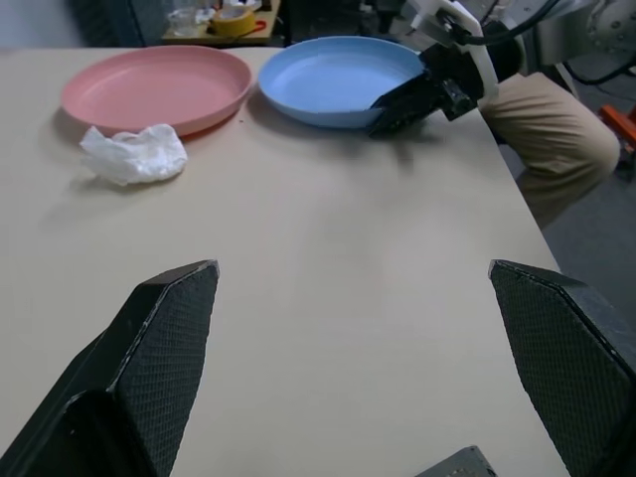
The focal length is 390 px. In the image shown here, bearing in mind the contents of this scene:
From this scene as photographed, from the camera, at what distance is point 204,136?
381mm

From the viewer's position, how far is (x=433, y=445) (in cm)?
18.4

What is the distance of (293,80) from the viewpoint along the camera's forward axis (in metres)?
0.449

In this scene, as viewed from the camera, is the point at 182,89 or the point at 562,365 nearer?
the point at 562,365

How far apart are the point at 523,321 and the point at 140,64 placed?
51.7 cm

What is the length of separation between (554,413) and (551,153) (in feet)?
3.510

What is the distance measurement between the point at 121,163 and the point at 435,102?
270 millimetres

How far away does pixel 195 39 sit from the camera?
3.521 ft

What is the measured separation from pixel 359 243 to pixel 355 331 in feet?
0.235

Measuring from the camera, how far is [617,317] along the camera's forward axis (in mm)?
67

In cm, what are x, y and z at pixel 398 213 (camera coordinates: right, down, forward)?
(6.1, -2.2, 30.2)

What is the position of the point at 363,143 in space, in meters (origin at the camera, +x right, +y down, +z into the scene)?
(0.041, -0.093, 0.369)

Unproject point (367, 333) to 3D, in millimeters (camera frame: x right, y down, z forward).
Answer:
(28, 53, 226)

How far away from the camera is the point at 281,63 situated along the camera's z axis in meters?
0.454

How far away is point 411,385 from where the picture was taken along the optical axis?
0.673 ft

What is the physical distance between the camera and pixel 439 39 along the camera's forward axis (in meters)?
0.309

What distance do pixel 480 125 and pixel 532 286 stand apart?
0.356 meters

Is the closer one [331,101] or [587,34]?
[587,34]

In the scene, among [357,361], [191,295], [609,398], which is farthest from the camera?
[357,361]

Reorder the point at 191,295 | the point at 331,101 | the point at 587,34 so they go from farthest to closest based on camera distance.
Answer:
the point at 331,101, the point at 587,34, the point at 191,295

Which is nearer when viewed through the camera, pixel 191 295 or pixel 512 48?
pixel 191 295

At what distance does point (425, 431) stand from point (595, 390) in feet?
0.468

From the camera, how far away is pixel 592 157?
914 millimetres
